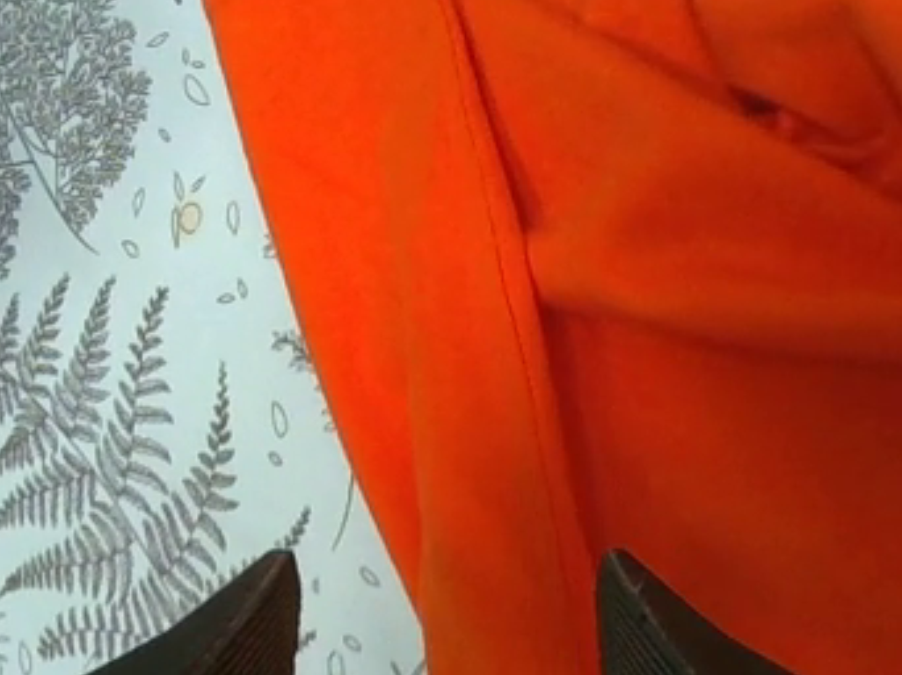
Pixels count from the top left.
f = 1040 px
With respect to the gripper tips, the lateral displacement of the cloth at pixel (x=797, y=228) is 5.6 cm right.
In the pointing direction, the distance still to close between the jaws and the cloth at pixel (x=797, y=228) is 5.1 cm.
